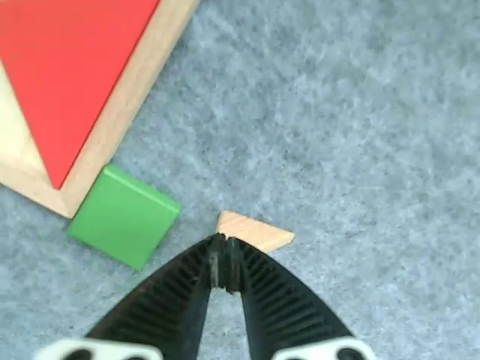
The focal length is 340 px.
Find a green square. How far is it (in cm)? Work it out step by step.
Location: (124, 217)
Edge pixels: (86, 197), (161, 239)
Size in pixels = √((161 − 86)² + (239 − 197)²) = 86 px
Physical size ≈ 3.4 cm
Distance from the camera = focal length × physical size / size in pixels = 340 × 3.4 / 86 = 13.4 cm
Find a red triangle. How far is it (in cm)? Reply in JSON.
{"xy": [68, 67], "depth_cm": 12.0}
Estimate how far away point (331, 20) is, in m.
0.125
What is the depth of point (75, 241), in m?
0.152
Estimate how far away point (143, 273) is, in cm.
15.9
